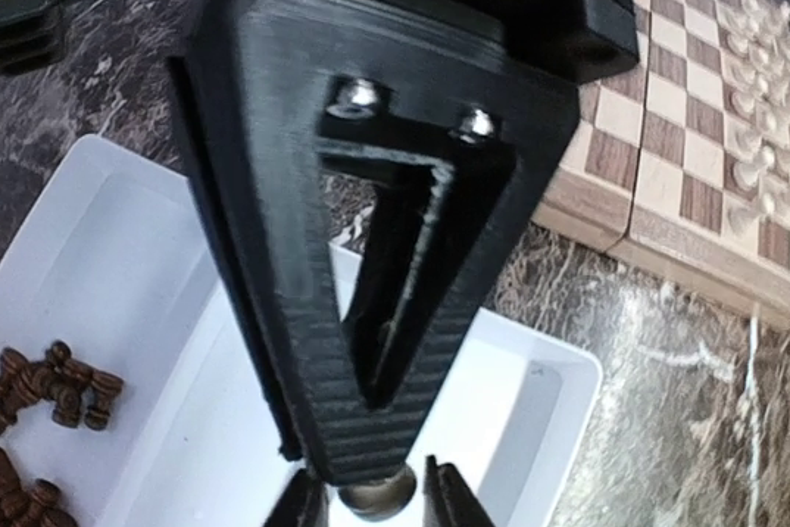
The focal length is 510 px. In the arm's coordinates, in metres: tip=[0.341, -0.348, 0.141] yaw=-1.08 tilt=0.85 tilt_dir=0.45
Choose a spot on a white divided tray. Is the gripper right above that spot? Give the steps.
White divided tray: at (106, 271)
Spot straight below the gripper: (376, 485)
Gap right in the image ≈ -0.128 m
Gap up in the image ≈ 0.084 m
Image right, in the arm's axes = (cos(yaw), sin(yaw)) = (cos(-1.08), sin(-1.08)) = (0.471, -0.882)
Image up, in the arm's axes = (-sin(yaw), cos(yaw)) = (0.882, 0.471)
Move = gap right × image right + gap up × image up = -0.128 × (0.471, -0.882) + 0.084 × (0.882, 0.471) = (0.014, 0.152) m
New position = tip + move = (0.341, -0.348) + (0.014, 0.152) = (0.355, -0.196) m
Length of the move = √(0.014² + 0.152²) = 0.153 m
Lined up (within 0.02 m)? 0.153 ≥ 0.02, so no
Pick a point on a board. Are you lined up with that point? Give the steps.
Board: at (646, 195)
Spot straight below the gripper: (376, 485)
Gap right in the image ≈ 0.147 m
Gap up in the image ≈ 0.116 m
Image right, in the arm's axes = (cos(yaw), sin(yaw)) = (cos(-1.08), sin(-1.08)) = (0.471, -0.882)
Image up, in the arm's axes = (-sin(yaw), cos(yaw)) = (0.882, 0.471)
Move = gap right × image right + gap up × image up = 0.147 × (0.471, -0.882) + 0.116 × (0.882, 0.471) = (0.172, -0.075) m
New position = tip + move = (0.341, -0.348) + (0.172, -0.075) = (0.513, -0.423) m
Length of the move = √(0.172² + (-0.075)²) = 0.188 m
Lined up (within 0.02 m)? 0.188 ≥ 0.02, so no
